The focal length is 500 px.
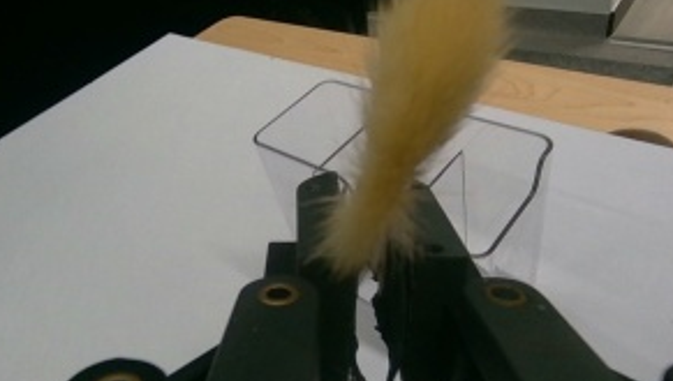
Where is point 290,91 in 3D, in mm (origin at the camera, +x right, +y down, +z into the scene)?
(-45, -95, 481)

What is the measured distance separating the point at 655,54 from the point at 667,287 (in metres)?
1.575

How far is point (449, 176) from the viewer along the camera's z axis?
0.797 feet

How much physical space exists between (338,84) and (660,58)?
1613 millimetres

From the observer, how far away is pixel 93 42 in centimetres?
97.9

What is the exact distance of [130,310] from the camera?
12.57 inches

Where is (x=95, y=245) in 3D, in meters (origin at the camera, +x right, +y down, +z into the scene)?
(-0.182, 0.042, 0.372)

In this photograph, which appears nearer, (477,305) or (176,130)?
(477,305)

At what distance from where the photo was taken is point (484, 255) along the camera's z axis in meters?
0.190

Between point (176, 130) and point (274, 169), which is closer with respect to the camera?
point (274, 169)

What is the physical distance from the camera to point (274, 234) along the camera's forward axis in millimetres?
342

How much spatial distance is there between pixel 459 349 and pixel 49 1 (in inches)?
41.35

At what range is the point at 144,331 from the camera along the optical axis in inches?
11.99

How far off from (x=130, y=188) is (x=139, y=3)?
792 mm

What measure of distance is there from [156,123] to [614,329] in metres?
0.414

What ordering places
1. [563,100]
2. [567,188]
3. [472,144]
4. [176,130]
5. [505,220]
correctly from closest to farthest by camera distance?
[472,144]
[505,220]
[567,188]
[563,100]
[176,130]

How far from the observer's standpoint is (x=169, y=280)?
331 millimetres

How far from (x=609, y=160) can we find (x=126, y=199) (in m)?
0.358

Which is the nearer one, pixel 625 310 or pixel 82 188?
pixel 625 310

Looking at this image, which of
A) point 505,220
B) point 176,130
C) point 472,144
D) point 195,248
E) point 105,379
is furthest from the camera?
point 176,130

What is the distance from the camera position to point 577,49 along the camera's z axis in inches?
64.87

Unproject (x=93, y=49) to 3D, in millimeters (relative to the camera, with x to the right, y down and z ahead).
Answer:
(-486, -283, 981)

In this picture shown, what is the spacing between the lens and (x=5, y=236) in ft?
1.327
